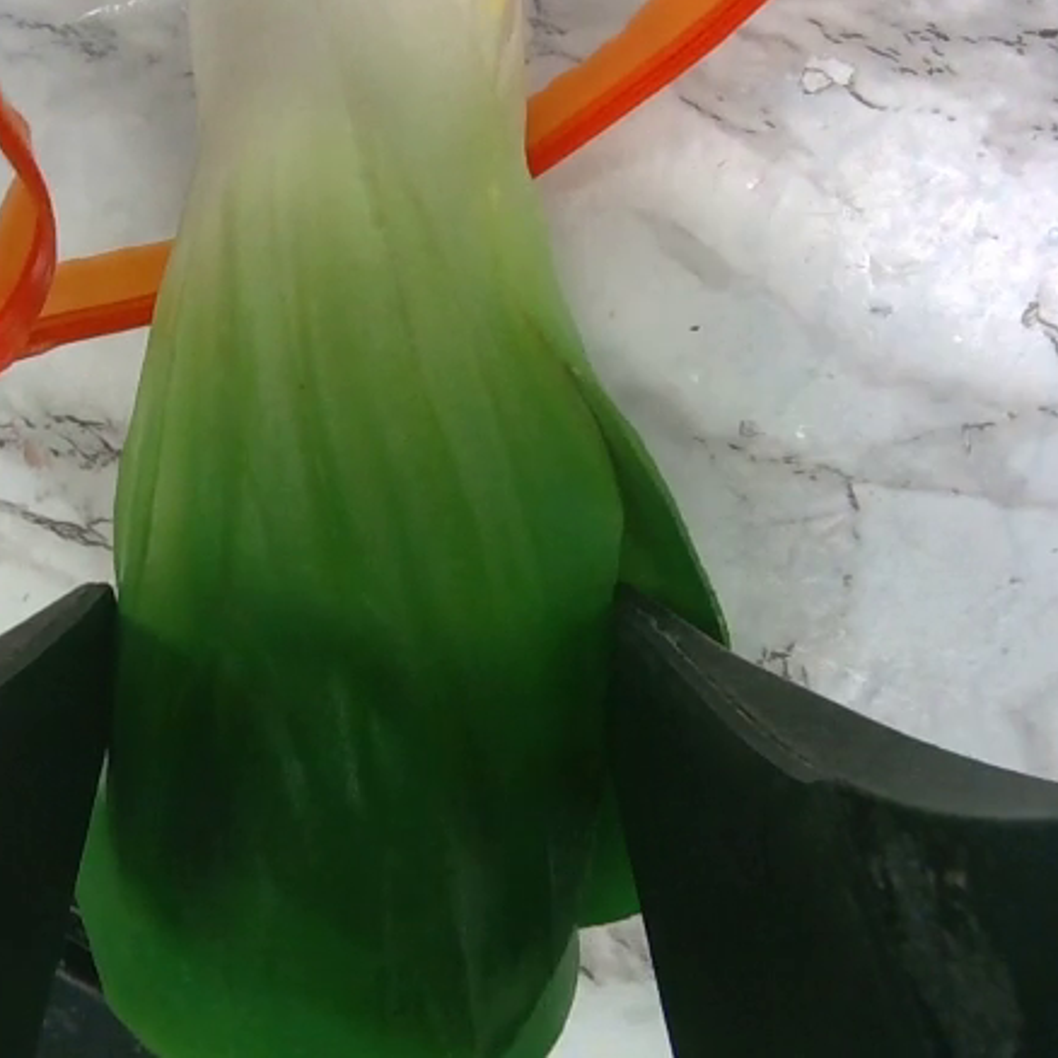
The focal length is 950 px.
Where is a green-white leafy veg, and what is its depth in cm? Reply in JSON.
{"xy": [341, 262], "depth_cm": 11.8}
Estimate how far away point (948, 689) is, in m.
0.166
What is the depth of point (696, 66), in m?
0.153
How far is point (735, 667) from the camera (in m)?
0.105
